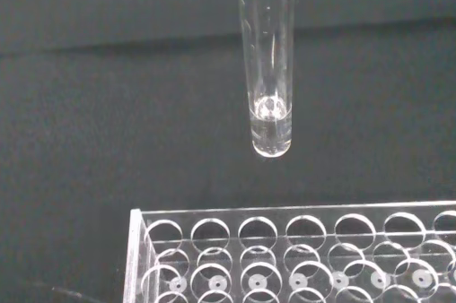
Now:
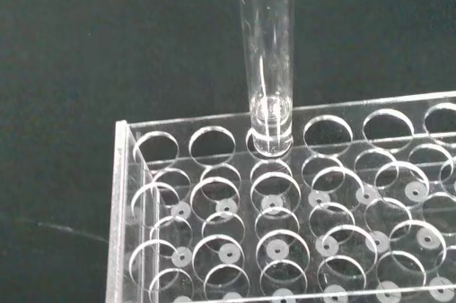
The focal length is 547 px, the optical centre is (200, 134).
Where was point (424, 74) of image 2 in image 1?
[391, 176]
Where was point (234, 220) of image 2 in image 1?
[226, 300]
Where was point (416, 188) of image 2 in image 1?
[381, 276]
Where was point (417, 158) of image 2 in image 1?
[382, 250]
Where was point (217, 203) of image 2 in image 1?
[210, 279]
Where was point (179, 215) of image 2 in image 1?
[176, 289]
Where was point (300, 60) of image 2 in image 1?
[287, 155]
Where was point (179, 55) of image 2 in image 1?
[182, 142]
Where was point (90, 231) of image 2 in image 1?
[96, 297]
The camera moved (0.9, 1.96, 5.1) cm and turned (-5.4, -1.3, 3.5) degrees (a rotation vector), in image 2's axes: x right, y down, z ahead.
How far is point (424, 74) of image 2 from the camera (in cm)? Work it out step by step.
Match in image 1: (391, 176)
Lens distortion: small
With the camera's turn undone = (391, 176) rotated by (5.4, 1.3, -3.5) degrees = (405, 112)
Shift in y = 112 - 74 = 38 px
Pixels from centre = 112 - 134 = -22 px
Depth = (focal length * move down - pixels from centre * move ahead) / shift = (547 * 1.96 - (-22) * 5.1) / 38 = (1072.12 - (-112.2)) / 38 = 1184.32 / 38 = 31.2 cm
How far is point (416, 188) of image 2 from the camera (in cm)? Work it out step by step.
Match in image 1: (381, 276)
Lens distortion: small
With the camera's turn undone = (381, 276) rotated by (5.4, 1.3, -3.5) degrees = (398, 212)
Shift in y = 212 - 188 = 24 px
Pixels from centre = 212 - 134 = 78 px
Depth = (focal length * move down - pixels from centre * move ahead) / shift = (547 * 1.96 - 78 * 5.1) / 24 = (1072.12 - 397.8) / 24 = 674.32 / 24 = 28.1 cm
